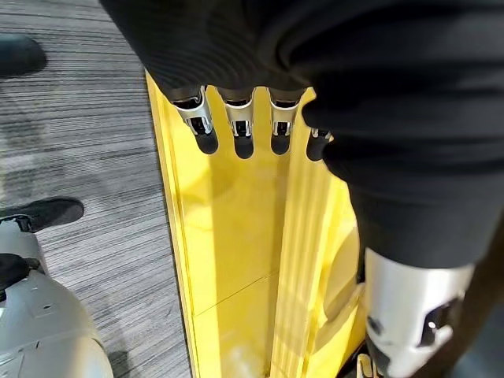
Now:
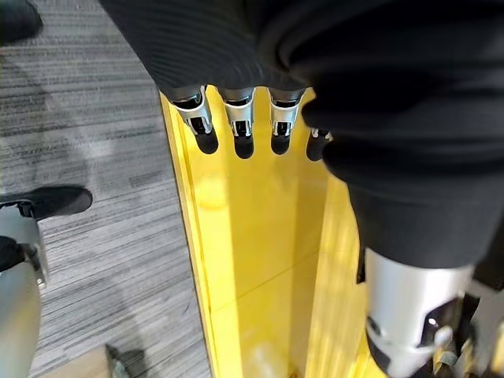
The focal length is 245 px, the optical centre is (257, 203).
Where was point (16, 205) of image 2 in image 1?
[14, 220]
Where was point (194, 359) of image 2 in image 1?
[175, 360]
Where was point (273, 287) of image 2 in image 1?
[250, 292]
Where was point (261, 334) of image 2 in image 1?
[238, 335]
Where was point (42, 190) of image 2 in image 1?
[38, 203]
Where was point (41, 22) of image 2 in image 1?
[45, 58]
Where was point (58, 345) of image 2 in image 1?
hidden
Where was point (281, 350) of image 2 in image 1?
[257, 349]
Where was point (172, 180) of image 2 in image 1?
[160, 194]
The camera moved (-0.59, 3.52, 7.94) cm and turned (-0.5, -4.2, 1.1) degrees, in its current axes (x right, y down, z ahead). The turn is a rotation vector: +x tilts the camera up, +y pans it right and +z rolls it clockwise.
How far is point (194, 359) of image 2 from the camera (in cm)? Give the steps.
In image 1: (175, 360)
Lens distortion: small
Corrected for the turn = (175, 360) rotated by (0.5, 4.2, -1.1) degrees = (198, 355)
Shift in x = 198 - 194 = 4 px, too small to triangulate
Depth by eye: about 95.8 cm
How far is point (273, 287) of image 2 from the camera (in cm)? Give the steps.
In image 1: (250, 292)
Lens distortion: small
Corrected for the turn = (250, 292) rotated by (0.5, 4.2, -1.1) degrees = (270, 290)
Shift in x = 270 - 273 = -3 px, too small to triangulate
Depth by eye: about 74.6 cm
